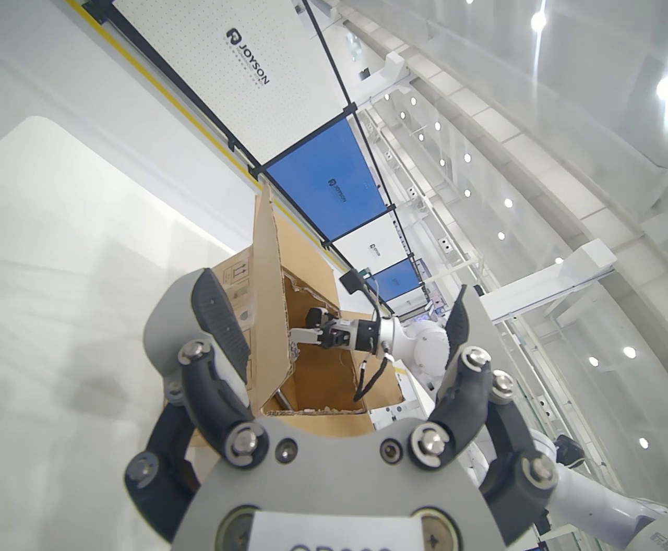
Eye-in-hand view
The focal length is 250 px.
| point-to-point distance the box located at 318,375–pixel 193,97 | 236.0cm |
| farther from lens, pixel 360,414 or the box located at 318,375 | The box located at 318,375 |
| which farther pixel 156,249 or pixel 537,129 | Pixel 537,129 |
| more distant: pixel 296,158 or pixel 74,331 | Pixel 296,158 |
| Euclidean distance pixel 156,249 to pixel 349,499 | 48.2cm |
| pixel 74,331–pixel 296,158 distance | 256.8cm |
